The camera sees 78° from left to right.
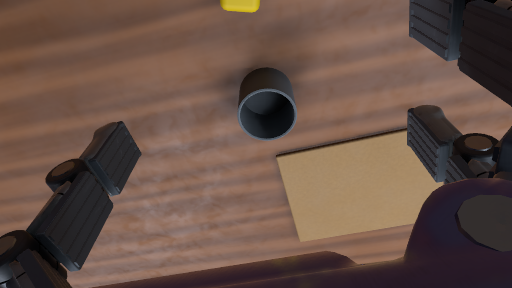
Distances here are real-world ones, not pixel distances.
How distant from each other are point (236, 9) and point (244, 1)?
0.45 inches

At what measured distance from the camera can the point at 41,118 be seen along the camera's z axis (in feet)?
1.420

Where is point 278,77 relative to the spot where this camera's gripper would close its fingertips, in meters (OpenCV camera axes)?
(0.024, -0.061, 0.227)

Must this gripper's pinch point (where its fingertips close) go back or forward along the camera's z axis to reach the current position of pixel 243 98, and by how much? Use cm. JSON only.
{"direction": "forward", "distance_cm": 20.5}

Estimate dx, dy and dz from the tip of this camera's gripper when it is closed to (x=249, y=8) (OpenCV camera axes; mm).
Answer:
(-9, -117, 169)

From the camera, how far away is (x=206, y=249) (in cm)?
59.7

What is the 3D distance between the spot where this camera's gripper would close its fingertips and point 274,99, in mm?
271

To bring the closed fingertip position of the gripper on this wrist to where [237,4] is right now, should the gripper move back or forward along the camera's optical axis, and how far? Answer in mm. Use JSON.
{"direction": "forward", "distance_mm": 166}

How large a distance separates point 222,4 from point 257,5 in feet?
0.113

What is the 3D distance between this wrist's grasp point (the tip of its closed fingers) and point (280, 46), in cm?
25.2

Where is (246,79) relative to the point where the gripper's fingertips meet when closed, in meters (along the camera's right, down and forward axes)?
(-0.014, -0.061, 0.240)

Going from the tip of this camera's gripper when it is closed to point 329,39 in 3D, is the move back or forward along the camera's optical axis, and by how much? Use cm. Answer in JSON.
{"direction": "forward", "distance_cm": 22.6}

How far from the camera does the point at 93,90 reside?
40.9cm

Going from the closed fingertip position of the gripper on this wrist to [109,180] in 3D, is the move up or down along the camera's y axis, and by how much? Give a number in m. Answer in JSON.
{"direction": "down", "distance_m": 0.032}

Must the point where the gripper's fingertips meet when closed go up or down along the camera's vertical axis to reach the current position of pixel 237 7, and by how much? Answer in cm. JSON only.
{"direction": "up", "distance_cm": 11.8}

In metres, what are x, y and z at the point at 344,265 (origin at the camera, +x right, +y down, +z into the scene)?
(0.011, 0.015, 0.039)

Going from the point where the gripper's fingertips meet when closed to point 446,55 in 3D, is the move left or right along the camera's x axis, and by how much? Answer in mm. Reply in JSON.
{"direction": "right", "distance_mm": 58}

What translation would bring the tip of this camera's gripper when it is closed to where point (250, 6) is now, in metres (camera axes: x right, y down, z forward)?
(-0.008, -0.118, 0.167)

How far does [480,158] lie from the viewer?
0.111 metres
